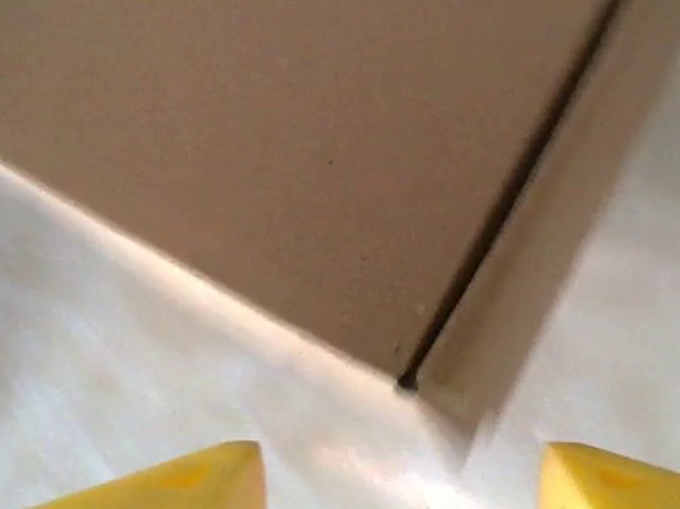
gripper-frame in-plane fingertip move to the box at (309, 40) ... 1.6cm left; 4.6cm up
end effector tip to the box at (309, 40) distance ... 7.1cm
